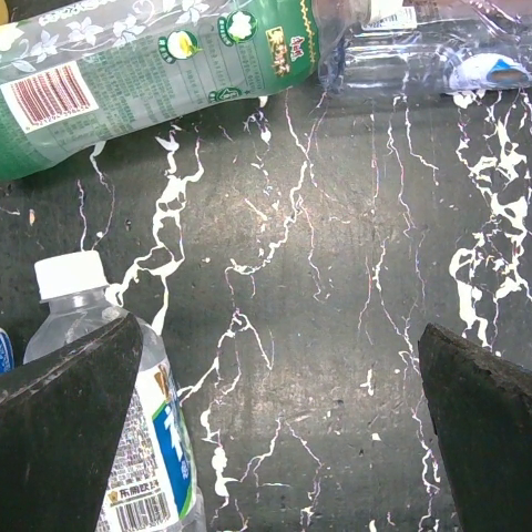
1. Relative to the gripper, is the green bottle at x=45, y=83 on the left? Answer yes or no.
Yes
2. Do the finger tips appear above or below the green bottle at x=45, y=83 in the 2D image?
Below
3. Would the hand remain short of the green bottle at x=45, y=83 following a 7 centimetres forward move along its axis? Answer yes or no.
Yes
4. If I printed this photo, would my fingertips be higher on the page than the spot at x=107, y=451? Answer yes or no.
Yes
